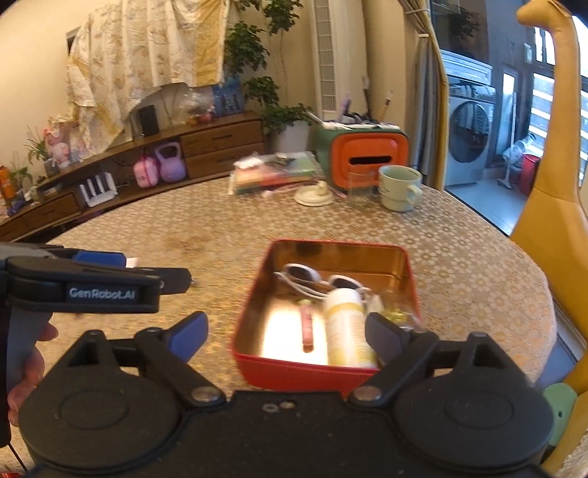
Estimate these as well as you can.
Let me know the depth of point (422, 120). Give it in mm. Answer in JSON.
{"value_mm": 1230}

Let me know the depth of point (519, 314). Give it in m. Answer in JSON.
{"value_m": 0.287}

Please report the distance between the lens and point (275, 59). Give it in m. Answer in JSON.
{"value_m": 1.475}

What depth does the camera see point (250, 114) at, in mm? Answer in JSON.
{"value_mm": 1673}

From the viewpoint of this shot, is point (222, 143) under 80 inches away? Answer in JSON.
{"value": true}

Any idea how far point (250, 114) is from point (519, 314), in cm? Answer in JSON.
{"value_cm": 181.9}

